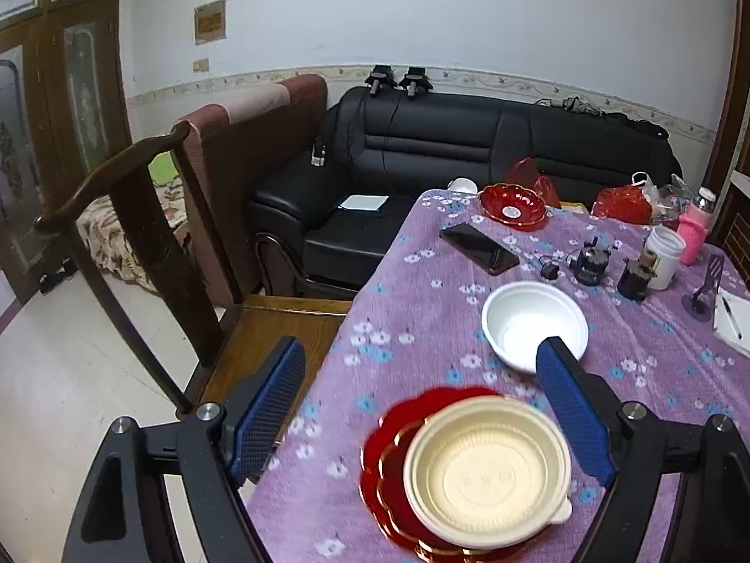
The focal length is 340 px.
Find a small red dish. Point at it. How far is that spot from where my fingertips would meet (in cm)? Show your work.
Where the fingertips would meet: pixel (420, 335), depth ~ 13.1 cm
Small red dish: pixel (509, 204), depth ~ 80.7 cm
Ahead = object depth - fingertip depth = 80.7 - 13.1 = 67.6 cm
Right of the fingertips ~ 21.5 cm
Down from the fingertips ~ -13.7 cm
Straight-line distance = sqrt(ahead**2 + right**2 + down**2) = sqrt(67.6**2 + 21.5**2 + (-13.7)**2) = 72.2 cm
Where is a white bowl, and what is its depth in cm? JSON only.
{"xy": [525, 312], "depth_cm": 48.6}
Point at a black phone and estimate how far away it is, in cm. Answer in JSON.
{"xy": [463, 236], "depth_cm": 68.3}
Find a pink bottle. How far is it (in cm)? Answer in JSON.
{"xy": [697, 219], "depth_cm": 59.1}
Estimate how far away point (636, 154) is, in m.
1.421
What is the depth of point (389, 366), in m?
0.416
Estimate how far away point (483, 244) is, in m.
0.666
